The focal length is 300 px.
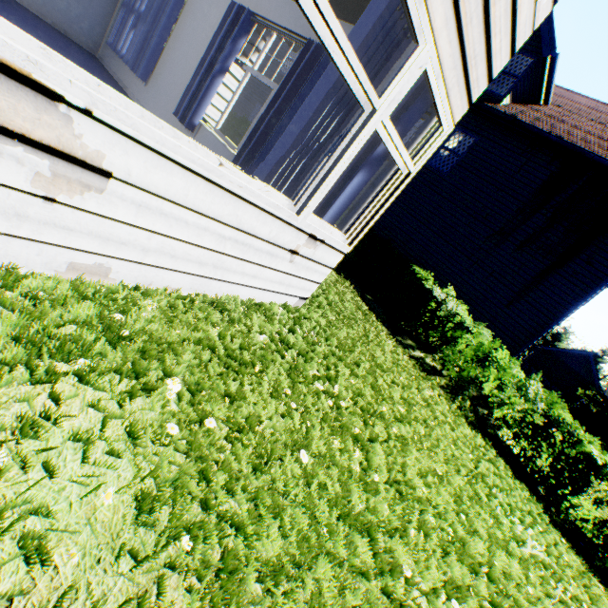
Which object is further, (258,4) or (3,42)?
(258,4)

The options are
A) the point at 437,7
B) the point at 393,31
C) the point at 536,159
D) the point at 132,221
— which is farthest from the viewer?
the point at 536,159

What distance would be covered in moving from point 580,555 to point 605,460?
1769 mm

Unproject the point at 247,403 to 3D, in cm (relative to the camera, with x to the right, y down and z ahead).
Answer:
(-39, 68, 210)

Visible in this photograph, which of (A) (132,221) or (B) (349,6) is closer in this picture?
(A) (132,221)

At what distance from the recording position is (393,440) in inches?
128

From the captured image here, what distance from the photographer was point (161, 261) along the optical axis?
6.97ft

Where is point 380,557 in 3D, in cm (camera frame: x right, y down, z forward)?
(51, 169, 203)

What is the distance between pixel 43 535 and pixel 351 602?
5.25 ft

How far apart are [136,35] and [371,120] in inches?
338

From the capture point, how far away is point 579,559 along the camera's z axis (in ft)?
15.9

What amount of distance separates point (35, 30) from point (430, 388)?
442 inches

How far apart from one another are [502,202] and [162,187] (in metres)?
11.8

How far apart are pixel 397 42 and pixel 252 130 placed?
2884 millimetres

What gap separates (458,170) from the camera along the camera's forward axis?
11258 mm

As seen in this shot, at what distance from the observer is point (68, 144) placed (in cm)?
139

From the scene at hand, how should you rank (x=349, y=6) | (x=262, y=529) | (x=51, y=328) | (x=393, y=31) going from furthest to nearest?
(x=349, y=6)
(x=393, y=31)
(x=262, y=529)
(x=51, y=328)

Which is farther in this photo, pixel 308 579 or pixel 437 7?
pixel 437 7

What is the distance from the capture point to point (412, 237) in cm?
1193

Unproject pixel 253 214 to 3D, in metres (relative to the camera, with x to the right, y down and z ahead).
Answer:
(-0.39, -0.68, 2.31)

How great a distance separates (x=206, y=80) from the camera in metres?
5.63

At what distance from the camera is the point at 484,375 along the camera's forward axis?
698 centimetres

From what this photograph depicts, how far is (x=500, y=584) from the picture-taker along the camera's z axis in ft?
8.87
